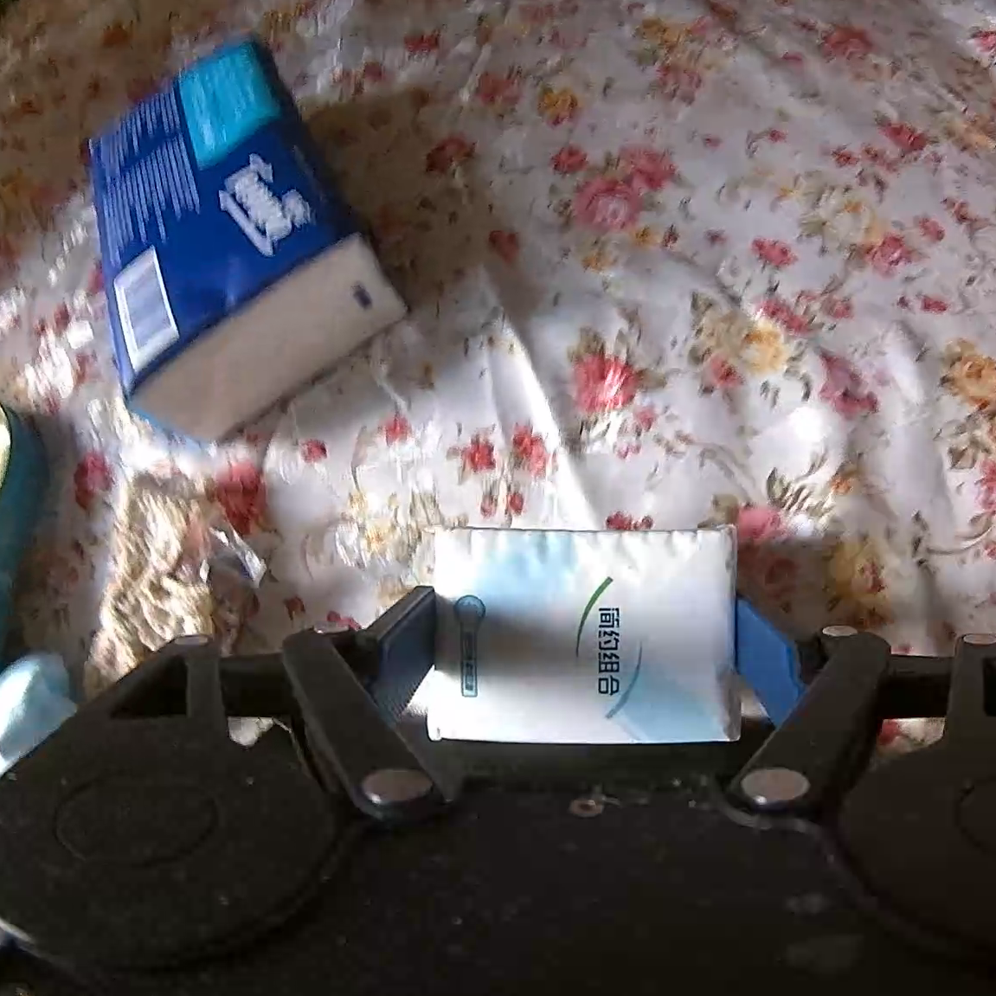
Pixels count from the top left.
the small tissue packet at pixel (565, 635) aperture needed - 6.0 centimeters
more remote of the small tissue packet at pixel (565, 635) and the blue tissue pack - the blue tissue pack
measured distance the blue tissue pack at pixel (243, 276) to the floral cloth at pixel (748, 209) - 18.4 centimeters
